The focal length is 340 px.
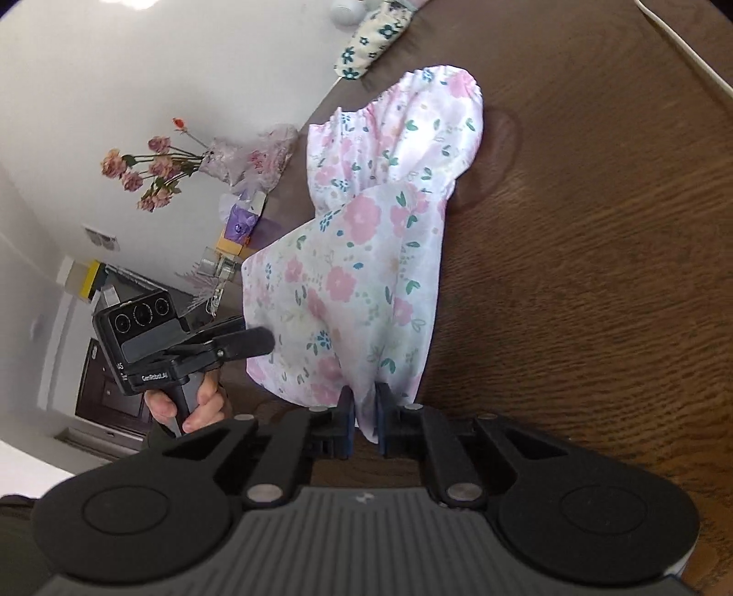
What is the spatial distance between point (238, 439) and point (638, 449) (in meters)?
0.109

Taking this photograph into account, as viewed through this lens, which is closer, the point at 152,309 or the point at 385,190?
the point at 385,190

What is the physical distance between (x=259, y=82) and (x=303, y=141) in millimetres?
265

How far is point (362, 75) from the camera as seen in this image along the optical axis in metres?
0.498

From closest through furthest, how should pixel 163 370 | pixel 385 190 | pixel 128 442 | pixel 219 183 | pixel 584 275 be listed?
pixel 584 275 < pixel 385 190 < pixel 163 370 < pixel 219 183 < pixel 128 442

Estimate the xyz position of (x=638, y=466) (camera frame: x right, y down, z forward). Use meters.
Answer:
(0.078, 0.045, 0.067)

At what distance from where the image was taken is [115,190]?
1.399 meters

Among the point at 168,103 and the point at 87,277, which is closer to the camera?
the point at 168,103

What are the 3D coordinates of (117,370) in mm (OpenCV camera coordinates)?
(-232, 55, 252)

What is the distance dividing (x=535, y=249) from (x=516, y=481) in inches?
3.92

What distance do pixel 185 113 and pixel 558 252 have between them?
1195 mm

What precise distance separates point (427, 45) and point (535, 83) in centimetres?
23.5

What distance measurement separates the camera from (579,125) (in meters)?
0.117

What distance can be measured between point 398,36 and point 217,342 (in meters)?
0.509

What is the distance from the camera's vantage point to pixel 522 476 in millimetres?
58

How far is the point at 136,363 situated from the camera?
0.245 m

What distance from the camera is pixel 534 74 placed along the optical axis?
0.485 feet

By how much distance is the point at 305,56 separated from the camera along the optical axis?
0.664m

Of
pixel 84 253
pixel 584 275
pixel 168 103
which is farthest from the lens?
pixel 84 253

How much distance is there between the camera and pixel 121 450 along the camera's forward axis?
316.8cm

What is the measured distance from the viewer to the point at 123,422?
3.615 meters

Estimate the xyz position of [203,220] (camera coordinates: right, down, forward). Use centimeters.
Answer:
(-88.6, -48.4, 165.8)

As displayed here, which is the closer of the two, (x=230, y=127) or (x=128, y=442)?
(x=230, y=127)
